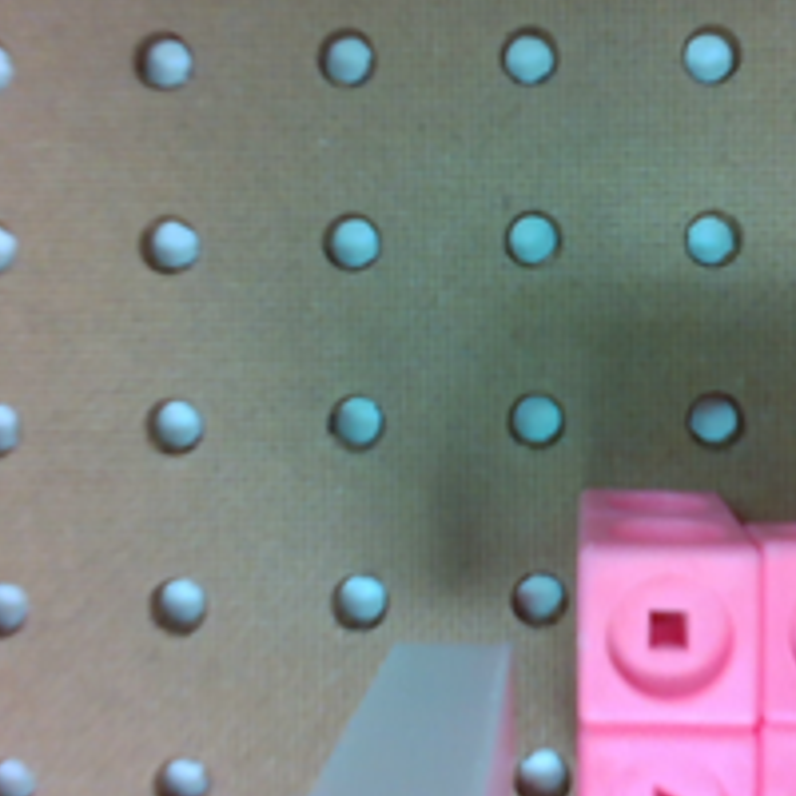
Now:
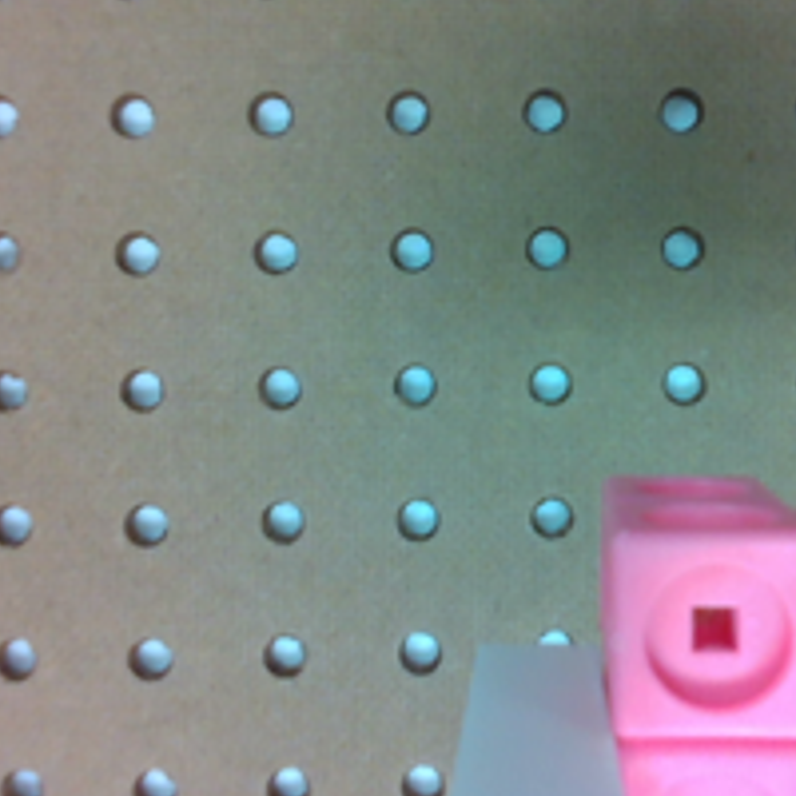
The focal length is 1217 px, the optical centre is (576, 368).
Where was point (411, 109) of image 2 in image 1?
[351, 54]
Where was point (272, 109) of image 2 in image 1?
[166, 55]
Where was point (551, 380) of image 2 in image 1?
[537, 415]
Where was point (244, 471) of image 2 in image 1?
[128, 537]
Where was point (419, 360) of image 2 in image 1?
[362, 388]
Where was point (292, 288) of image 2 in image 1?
[191, 293]
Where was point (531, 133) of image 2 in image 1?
[510, 85]
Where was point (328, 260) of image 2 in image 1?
[240, 255]
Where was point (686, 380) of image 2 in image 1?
[718, 415]
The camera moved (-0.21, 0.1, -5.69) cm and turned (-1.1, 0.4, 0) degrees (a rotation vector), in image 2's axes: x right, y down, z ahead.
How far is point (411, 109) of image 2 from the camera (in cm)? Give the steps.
In image 1: (351, 54)
Lens distortion: small
Without the rotation = (351, 54) rotated by (1.1, -0.4, 0) degrees = (341, 29)
Parallax in y = 29 − 109 = -80 px
Pixels from centre = 29 − 368 = -339 px
Depth = (focal length × move down − pixels from centre × move ahead) / parallax = (1217 × 0.1 − (-339) × (-5.69)) / (-80) = (121.7 − 1928.91) / (-80) = -1807.21 / (-80) = 22.6 cm
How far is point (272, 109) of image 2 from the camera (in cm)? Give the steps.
In image 1: (166, 55)
Lens distortion: small
Without the rotation = (166, 55) rotated by (1.1, -0.4, 0) degrees = (154, 29)
Parallax in x = 154 − 272 = -118 px
Pixels from centre = 154 − 576 = -422 px
Depth = (focal length × move right − pixels from centre × move ahead) / parallax = (1217 × (-0.21) − (-422) × (-5.69)) / (-118) = (-255.57 − 2401.18) / (-118) = -2656.75 / (-118) = 22.5 cm
